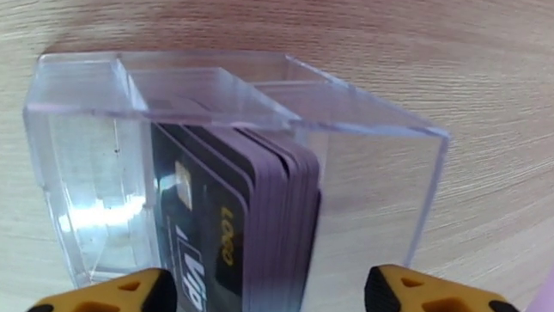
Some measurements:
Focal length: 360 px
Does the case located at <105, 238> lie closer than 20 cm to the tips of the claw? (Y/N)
Y

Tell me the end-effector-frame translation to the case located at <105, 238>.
left by 7.3 cm / down by 2.9 cm / forward by 3.9 cm

